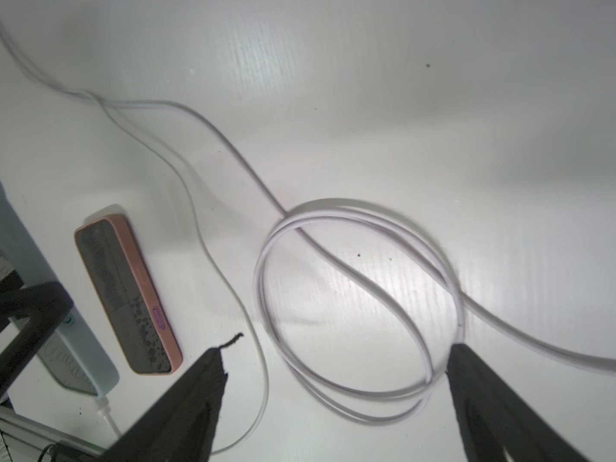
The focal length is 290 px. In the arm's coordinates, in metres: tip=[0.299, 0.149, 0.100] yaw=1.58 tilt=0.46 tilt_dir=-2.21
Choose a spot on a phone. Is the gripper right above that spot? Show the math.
Phone: pixel (104, 238)
Where the gripper would land: (390, 263)
Gap right in the picture ≈ -0.263 m
Gap up in the picture ≈ -0.018 m, ignoring height (the point only appears above the landing spot because of the viewpoint)
Picture right, in the arm's axes = (cos(yaw), sin(yaw)) = (cos(1.58), sin(1.58)) = (-0.009, 1.000)
Picture up, in the arm's axes = (-sin(yaw), cos(yaw)) = (-1.000, -0.009)
Move = gap right × picture right + gap up × picture up = -0.263 × (-0.009, 1.000) + (-0.018) × (-1.000, -0.009) = (0.020, -0.263) m
Goal = tip + move = (0.299, 0.149) + (0.020, -0.263) = (0.319, -0.114) m
Distance to move = √(0.020² + (-0.263)²) = 0.264 m
Lined up (within 0.02 m)? 0.264 ≥ 0.02, so no
